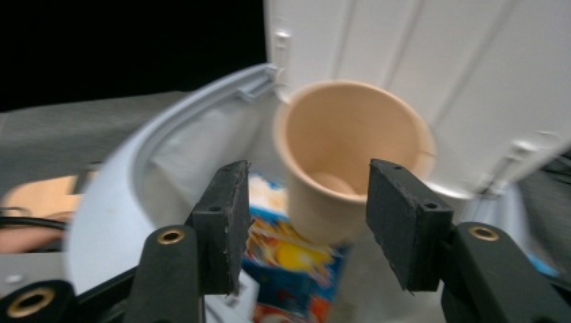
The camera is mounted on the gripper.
Query: What's the depth of point [70, 135] in this frame? Round it. Tell me briefly.
Result: That's 1.4 m.
Query: Which is the far one, point [341, 53] or point [96, 146]? Tell me briefly.
Result: Point [96, 146], I'd say.
Query: Say the depth of point [554, 226]. Round it. Tell me briefly.
Result: 1.2 m.
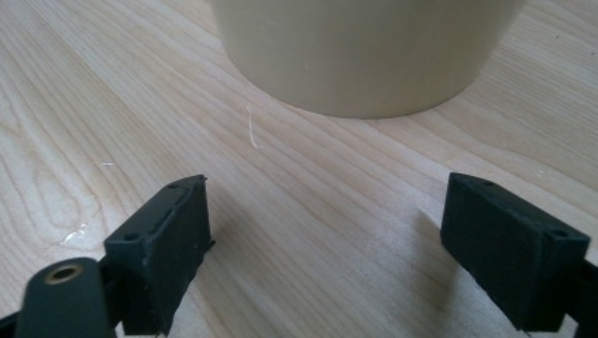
Query: What's the depth of point [436, 252] in this frame? Round it. Tell me briefly.
Result: That's 0.1 m.
Query: Which is the far one, point [202, 279] or point [234, 76]? Tell me briefly.
Result: Point [234, 76], I'd say.
Query: Say the depth of the cream container located at [367, 48]. Round it. Tell me briefly.
Result: 0.1 m.
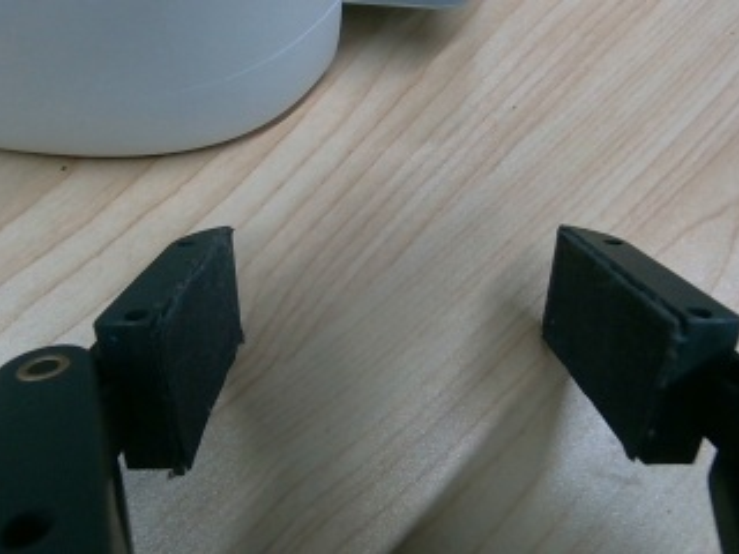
Query: What's the depth of point [368, 511] in this frame? Round it. Tell me briefly.
Result: That's 0.1 m.
Query: Which is the far one, the table located at [426, 174] or point [499, 467]? Tell me briefly.
Result: The table located at [426, 174], I'd say.
Query: Say the depth of point [449, 259]. Round it. Tell me briefly.
Result: 0.1 m.
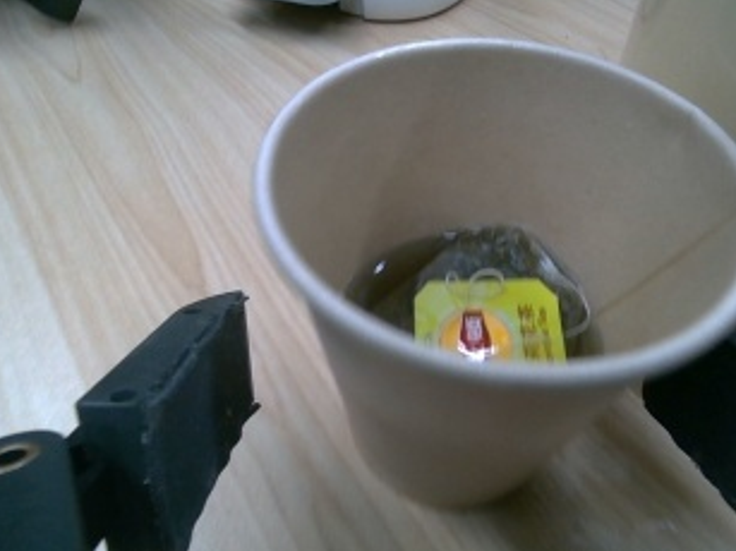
Query: What's the depth of point [473, 77] in this frame? Round it. Tell me briefly.
Result: That's 0.1 m.
Query: Say the depth of the small tan paper cup located at [511, 274]. Round it. Tell me briefly.
Result: 0.1 m.
